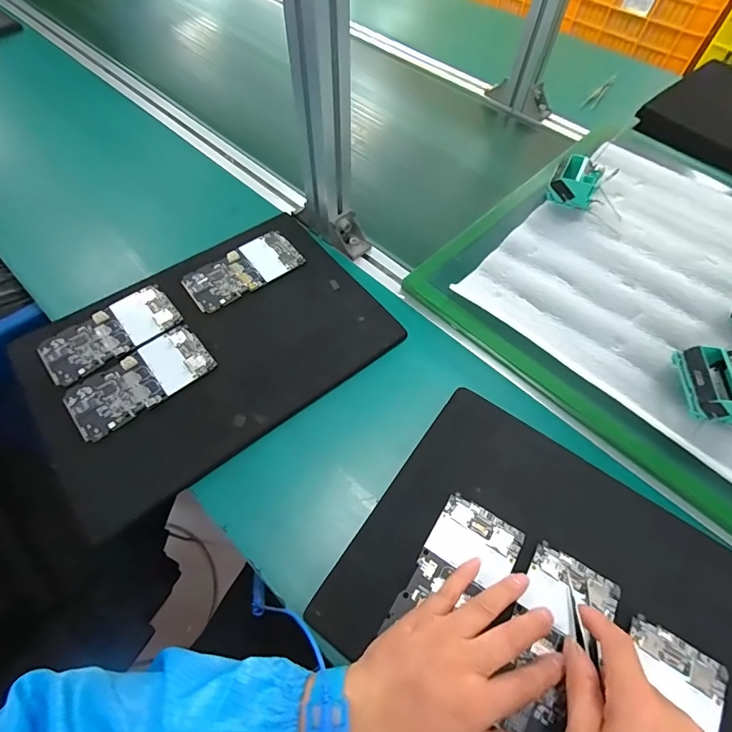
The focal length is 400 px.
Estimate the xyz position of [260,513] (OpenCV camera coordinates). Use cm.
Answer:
(-10.7, 15.0, 41.2)

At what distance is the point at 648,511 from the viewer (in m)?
0.359

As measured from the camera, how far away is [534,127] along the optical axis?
2.293ft

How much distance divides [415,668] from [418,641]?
0.016m

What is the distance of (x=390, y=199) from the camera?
32.46 inches

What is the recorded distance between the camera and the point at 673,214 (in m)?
0.538

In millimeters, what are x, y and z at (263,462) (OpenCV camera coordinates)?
(-102, 96, 402)

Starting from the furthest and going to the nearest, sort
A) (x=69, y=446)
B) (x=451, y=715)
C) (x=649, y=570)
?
(x=69, y=446) > (x=649, y=570) > (x=451, y=715)

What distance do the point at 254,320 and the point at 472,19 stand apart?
192.3 cm

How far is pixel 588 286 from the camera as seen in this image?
18.64 inches

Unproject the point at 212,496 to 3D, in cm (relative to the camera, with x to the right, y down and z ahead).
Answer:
(-14.4, 12.3, 38.1)

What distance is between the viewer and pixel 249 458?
0.393m

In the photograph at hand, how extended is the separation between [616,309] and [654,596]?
0.943 ft

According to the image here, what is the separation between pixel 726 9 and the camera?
41.86 inches

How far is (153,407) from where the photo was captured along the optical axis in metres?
0.389

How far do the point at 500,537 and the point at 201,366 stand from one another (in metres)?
0.323

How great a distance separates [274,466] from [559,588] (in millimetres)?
272

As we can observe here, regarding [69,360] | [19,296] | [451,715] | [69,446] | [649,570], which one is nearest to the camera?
[451,715]

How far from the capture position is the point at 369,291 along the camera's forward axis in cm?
47.2

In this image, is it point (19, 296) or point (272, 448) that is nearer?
point (272, 448)

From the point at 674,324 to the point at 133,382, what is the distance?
578 millimetres

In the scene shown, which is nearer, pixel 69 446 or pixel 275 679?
pixel 275 679

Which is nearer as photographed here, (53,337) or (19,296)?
(53,337)
